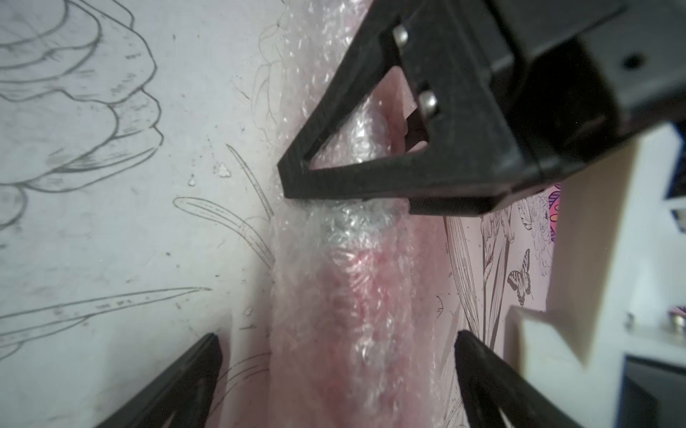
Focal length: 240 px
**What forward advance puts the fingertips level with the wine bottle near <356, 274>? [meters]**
approximately 0.010 m

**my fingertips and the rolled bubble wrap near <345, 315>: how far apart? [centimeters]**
approximately 1.4 cm

